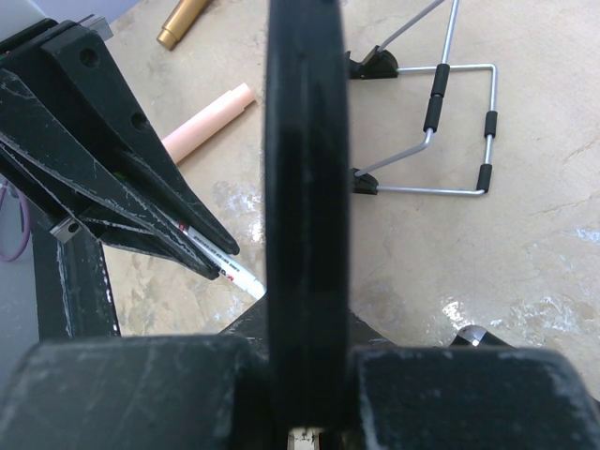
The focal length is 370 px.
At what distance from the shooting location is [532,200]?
32.1 centimetres

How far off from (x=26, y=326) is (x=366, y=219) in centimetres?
46.4

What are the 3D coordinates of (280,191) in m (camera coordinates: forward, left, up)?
(0.048, 0.003, 0.005)

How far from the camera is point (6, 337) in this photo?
0.49m

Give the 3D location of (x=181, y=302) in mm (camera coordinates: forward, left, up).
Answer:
(416, 143, -81)

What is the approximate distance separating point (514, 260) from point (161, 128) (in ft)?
1.59

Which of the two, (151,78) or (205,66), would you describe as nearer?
(205,66)

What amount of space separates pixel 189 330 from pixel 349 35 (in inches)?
16.11

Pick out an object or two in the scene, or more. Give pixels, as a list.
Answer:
- wire stand (441, 123)

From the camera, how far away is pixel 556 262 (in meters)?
0.30

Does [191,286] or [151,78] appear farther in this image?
[151,78]

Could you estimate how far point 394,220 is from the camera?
36.0cm

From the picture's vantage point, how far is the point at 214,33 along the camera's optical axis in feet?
1.89

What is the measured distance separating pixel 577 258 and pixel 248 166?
34.5 cm

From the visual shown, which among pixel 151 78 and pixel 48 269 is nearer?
pixel 48 269

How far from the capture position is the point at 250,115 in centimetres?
48.1

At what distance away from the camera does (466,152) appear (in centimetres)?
35.8

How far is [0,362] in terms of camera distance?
0.47 m
